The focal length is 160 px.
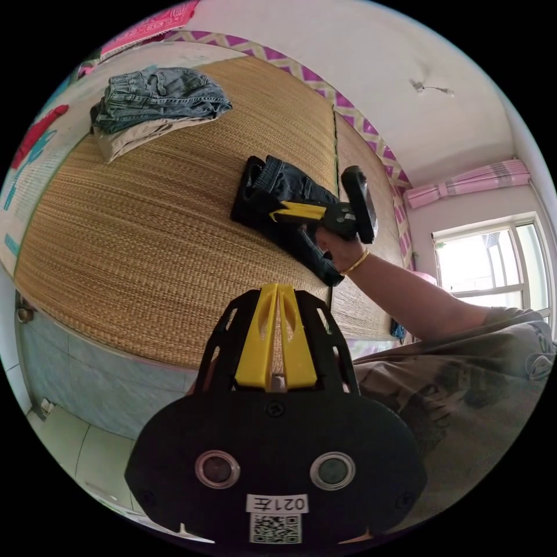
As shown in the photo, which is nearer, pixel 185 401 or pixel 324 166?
pixel 185 401

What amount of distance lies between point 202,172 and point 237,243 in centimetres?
19.8

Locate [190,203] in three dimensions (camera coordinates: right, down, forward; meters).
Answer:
(-0.182, -0.164, 0.285)

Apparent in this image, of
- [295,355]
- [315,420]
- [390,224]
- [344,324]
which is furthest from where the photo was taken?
[390,224]

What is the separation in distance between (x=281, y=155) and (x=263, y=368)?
0.637 meters

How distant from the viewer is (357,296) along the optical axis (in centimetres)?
57.8

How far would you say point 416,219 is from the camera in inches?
60.27

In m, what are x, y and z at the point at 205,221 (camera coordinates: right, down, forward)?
(-0.149, -0.125, 0.301)

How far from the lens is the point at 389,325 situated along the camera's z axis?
0.780 m

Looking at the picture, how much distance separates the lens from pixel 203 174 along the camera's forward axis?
305mm

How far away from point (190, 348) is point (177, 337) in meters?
0.031

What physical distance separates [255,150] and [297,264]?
0.385 meters

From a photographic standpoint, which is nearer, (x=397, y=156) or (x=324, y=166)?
(x=324, y=166)

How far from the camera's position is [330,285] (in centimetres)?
47.9

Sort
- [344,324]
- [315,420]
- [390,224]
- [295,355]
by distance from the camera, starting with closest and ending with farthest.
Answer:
[315,420] < [295,355] < [344,324] < [390,224]

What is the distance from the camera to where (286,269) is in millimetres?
391

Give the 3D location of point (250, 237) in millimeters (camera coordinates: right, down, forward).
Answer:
(-62, -102, 351)

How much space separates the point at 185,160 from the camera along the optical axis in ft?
0.922

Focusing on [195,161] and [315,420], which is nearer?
[315,420]

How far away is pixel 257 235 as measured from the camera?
1.183 ft

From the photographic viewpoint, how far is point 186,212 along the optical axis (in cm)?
28.0

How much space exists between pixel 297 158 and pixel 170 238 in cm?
54.8

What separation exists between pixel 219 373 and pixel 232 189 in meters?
0.393
